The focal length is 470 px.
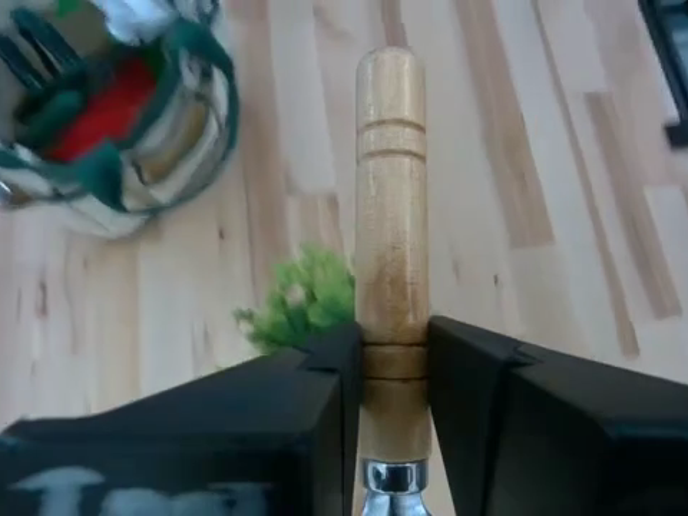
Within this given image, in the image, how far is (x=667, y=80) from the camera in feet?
1.421

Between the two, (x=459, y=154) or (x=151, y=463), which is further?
(x=459, y=154)

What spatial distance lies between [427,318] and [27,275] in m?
0.408

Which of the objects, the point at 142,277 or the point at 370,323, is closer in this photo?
the point at 370,323

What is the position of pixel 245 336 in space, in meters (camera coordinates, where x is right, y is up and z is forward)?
(-0.079, -0.063, 0.374)

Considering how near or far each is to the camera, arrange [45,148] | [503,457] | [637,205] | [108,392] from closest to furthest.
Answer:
[503,457], [45,148], [108,392], [637,205]

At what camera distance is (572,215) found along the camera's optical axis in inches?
15.66

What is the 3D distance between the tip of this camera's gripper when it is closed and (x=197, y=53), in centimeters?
25.1

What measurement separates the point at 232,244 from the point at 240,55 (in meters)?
0.192

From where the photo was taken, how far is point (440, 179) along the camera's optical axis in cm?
40.9

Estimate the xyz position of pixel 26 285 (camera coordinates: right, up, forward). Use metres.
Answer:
(-0.269, -0.024, 0.389)

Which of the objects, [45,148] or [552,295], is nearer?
[45,148]

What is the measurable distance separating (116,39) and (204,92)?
6.5cm

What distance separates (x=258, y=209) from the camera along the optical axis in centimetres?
40.4

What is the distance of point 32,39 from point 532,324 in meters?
0.436

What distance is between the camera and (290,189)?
16.11 inches

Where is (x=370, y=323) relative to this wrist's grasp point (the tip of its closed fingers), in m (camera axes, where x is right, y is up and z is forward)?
(-0.004, 0.006, -0.009)

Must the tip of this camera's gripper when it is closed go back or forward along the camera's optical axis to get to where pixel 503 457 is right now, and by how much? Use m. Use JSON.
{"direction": "back", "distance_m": 0.045}

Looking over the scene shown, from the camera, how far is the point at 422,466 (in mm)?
95

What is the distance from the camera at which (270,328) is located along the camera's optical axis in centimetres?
23.6

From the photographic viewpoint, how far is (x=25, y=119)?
33.5 centimetres

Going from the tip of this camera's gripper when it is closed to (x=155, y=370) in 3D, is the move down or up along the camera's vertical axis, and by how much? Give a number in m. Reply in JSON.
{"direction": "down", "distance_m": 0.070}

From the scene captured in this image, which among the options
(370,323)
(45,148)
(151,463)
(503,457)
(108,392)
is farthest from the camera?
(108,392)

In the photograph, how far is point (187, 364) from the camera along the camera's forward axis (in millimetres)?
369

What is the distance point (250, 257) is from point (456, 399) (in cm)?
32.7

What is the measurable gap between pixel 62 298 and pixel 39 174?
0.151m

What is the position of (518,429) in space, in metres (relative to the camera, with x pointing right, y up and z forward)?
(0.023, -0.023, 0.062)
